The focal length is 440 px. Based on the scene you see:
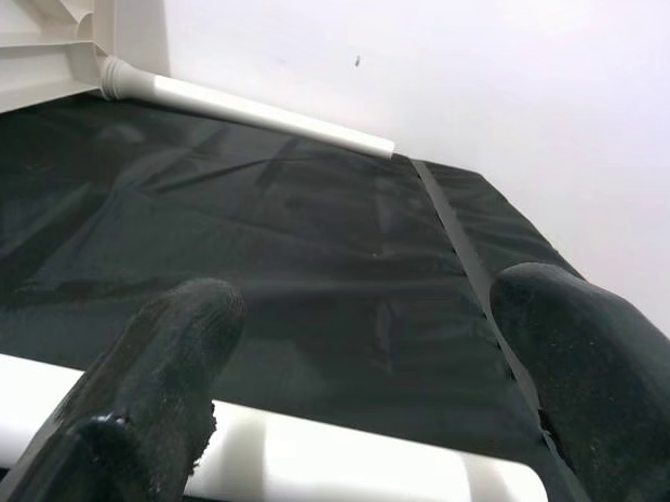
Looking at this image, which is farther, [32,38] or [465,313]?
[32,38]

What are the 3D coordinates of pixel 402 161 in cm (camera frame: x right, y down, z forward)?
(8.8, -11.8, 57.5)

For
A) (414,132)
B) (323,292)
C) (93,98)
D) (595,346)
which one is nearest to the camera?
(595,346)

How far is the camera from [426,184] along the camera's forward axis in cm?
50.8

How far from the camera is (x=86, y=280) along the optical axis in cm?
21.5

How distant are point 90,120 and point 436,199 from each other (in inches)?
14.03

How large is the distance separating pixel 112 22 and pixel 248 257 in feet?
1.348

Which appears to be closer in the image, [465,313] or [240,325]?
[240,325]

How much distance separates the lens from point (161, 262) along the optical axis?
24.4cm

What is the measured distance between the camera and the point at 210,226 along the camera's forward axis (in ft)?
0.972

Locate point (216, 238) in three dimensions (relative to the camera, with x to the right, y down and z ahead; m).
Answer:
(-0.077, -0.009, 0.283)

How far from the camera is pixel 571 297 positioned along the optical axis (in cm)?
7.8

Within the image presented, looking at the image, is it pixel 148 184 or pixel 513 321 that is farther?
pixel 148 184

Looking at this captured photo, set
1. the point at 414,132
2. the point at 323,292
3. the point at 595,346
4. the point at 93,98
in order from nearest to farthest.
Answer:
the point at 595,346
the point at 323,292
the point at 93,98
the point at 414,132

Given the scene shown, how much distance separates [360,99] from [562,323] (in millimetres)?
536

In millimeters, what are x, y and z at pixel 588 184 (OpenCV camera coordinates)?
(349, -93, 608)

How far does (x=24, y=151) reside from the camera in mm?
326

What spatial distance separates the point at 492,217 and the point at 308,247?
238 millimetres

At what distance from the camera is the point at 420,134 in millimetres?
587

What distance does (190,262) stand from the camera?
9.87 inches

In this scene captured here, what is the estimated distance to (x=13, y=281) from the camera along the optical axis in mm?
201

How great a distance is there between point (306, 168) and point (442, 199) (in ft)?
0.489

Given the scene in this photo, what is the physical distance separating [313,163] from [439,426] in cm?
34.1
